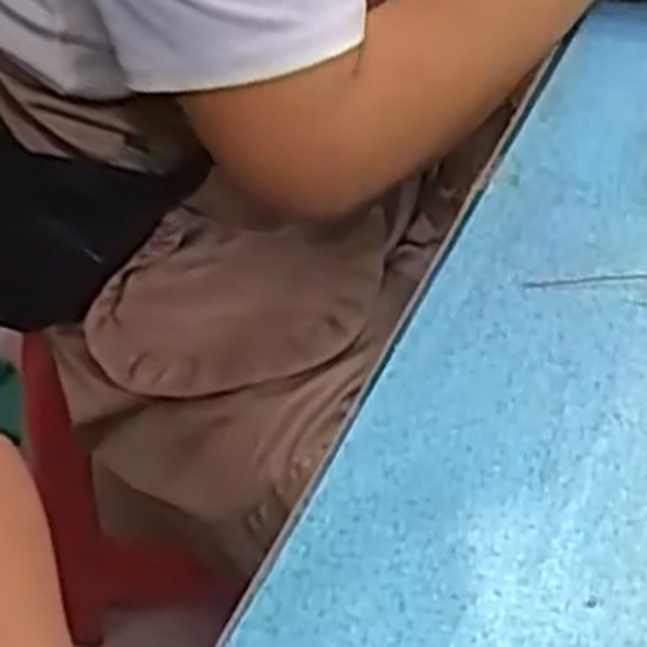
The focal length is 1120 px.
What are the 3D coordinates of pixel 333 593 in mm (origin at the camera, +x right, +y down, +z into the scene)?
(4, 102, 425)

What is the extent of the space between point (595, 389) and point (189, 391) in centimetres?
32.1

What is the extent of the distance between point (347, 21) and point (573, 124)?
137 mm

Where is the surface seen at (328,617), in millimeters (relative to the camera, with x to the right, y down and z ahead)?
(2, 110, 419)

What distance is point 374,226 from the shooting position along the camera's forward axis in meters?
0.777

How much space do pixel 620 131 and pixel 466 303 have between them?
15.9 centimetres

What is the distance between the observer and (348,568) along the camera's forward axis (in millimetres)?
432

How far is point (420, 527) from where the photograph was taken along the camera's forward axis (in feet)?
1.443

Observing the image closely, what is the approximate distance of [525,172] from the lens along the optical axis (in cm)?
58.6

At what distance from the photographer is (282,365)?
750 millimetres

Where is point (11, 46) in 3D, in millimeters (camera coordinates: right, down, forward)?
(-185, -167, 718)

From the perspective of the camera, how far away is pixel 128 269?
76.5cm

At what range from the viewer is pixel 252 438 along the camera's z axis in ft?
2.365

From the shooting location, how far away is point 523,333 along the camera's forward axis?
1.681 feet

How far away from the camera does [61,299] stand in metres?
0.790
